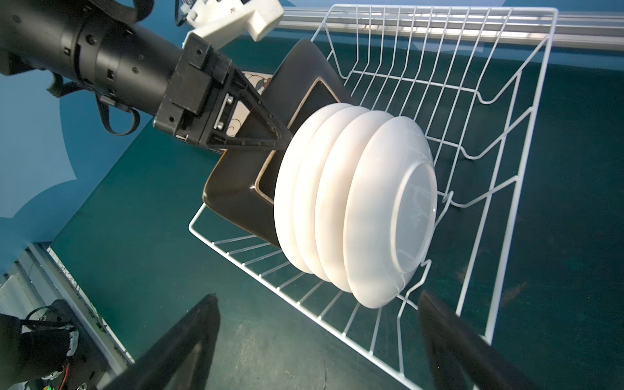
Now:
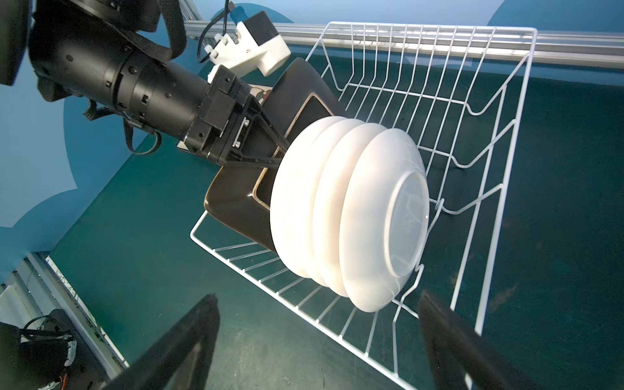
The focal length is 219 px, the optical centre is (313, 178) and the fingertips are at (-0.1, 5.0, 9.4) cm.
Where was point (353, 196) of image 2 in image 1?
[357, 189]
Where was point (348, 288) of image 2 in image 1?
[352, 284]
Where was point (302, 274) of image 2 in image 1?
[303, 269]
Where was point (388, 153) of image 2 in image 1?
[395, 143]
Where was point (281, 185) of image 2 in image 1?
[285, 177]
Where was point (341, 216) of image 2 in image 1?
[345, 210]
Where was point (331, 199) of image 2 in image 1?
[334, 192]
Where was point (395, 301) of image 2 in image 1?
[399, 296]
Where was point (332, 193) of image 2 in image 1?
[335, 186]
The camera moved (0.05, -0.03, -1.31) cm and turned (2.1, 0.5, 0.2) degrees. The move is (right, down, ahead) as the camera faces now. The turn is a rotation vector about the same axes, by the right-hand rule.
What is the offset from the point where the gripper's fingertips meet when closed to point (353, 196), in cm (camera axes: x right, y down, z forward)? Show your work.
In image 1: (357, 189)
Lens distortion: small
With the camera's turn undone = (357, 189) rotated by (-2.1, -0.5, -0.2) degrees = (355, 197)
Parallax in x = 355 - 353 = 2 px, too small to triangulate
Depth by eye ≈ 19.6 cm
Right of the camera = (x - centre x) · depth / focal length = (353 - 313) · 19.6 / 219 = 3.6 cm
Down from the camera = (y - centre y) · depth / focal length = (196 - 178) · 19.6 / 219 = 1.6 cm
From the fingertips = (right, down, depth) - fingertips = (3.6, 1.6, 19.6) - (-0.1, 5.0, 9.4) = (3.7, -3.4, 10.2) cm
Between the fingers? no
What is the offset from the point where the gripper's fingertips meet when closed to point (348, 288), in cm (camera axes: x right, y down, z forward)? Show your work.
In image 1: (352, 284)
Lens distortion: small
With the camera's turn undone = (352, 284) rotated by (-2.1, -0.5, -0.2) degrees = (351, 294)
Parallax in y = 294 - 288 = 6 px, too small to triangulate
Depth by eye ≈ 20.6 cm
Right of the camera ≈ 3.3 cm
Down from the camera ≈ 9.7 cm
From the fingertips = (right, down, depth) - fingertips = (3.3, 9.7, 20.6) - (-0.1, 5.0, 9.4) = (3.4, 4.7, 11.2) cm
Between the fingers? no
